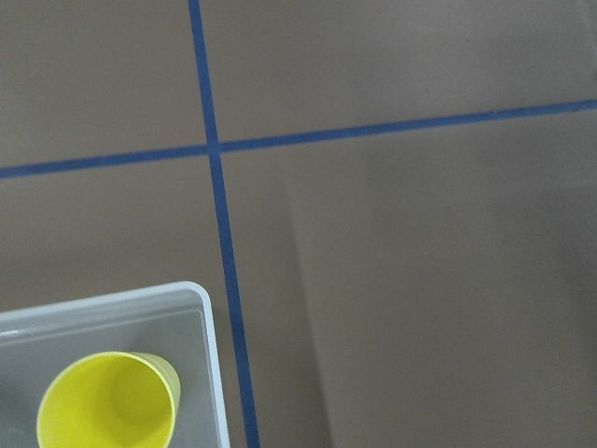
Operator: Looking at this photo, what's the depth of the surface at (19, 69)?
Robot: 36.1 centimetres
Operator: How far from the camera would you say the surface at (2, 119) is?
Robot: 35.2 centimetres
Operator: What's the distance to the surface at (530, 422) from the camera position?
Robot: 36.3 centimetres
Operator: Please give distance of the surface at (191, 393) from the surface at (19, 69).
Robot: 30.2 centimetres
Operator: distance from the surface at (221, 232) to the surface at (221, 363)?
Robot: 10.4 centimetres
Operator: Is the surface at (34, 171) in excess of 60 centimetres from the lens?
Robot: No
